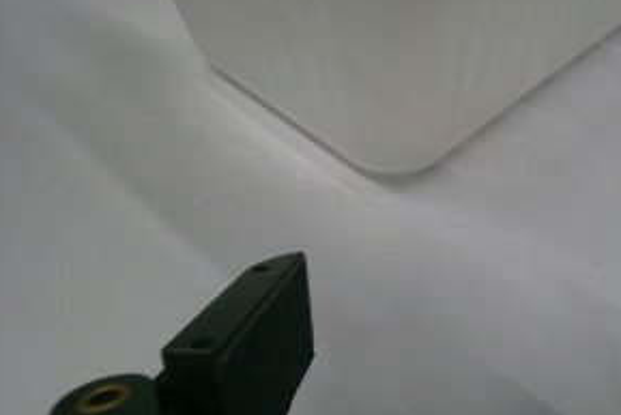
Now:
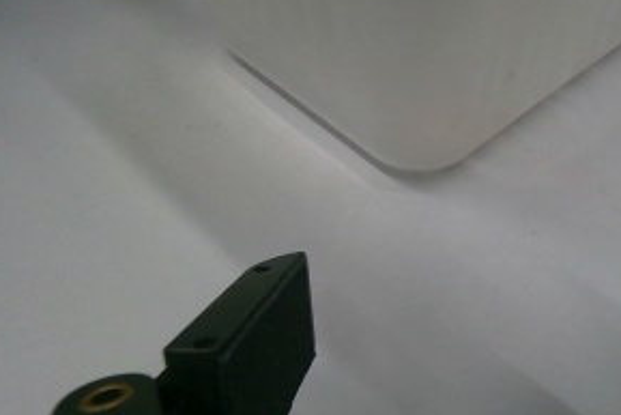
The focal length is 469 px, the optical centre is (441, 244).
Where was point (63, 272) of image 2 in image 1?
[51, 283]
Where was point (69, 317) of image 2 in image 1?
[58, 326]
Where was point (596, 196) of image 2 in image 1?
[569, 193]
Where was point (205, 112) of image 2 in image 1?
[187, 125]
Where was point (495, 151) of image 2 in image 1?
[471, 153]
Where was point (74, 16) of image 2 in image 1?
[57, 35]
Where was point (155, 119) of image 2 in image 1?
[139, 133]
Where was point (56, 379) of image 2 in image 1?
[47, 386]
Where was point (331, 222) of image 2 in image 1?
[313, 226]
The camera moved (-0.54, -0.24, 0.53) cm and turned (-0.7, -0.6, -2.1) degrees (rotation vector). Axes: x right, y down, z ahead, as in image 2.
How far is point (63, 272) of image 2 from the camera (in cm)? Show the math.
Match in image 1: (51, 283)
Lens distortion: small
Without the rotation = (51, 283) rotated by (0.7, 0.6, 2.1) degrees = (58, 263)
Shift in y = 263 − 272 = -9 px, too small to triangulate
Depth by eye ≈ 13.1 cm
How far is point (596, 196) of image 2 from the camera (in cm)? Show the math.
Match in image 1: (569, 193)
Lens distortion: small
Without the rotation = (569, 193) rotated by (0.7, 0.6, 2.1) degrees = (576, 192)
Shift in x = 576 − 596 = -20 px
Pixels from centre = 576 − 441 = 135 px
Depth = (focal length × move right − pixels from centre × move ahead) ÷ shift = (469 × (-0.54) − 135 × 0.53) ÷ (-20) = (-253.26 − 71.55) ÷ (-20) = -324.81 ÷ (-20) = 16.2 cm
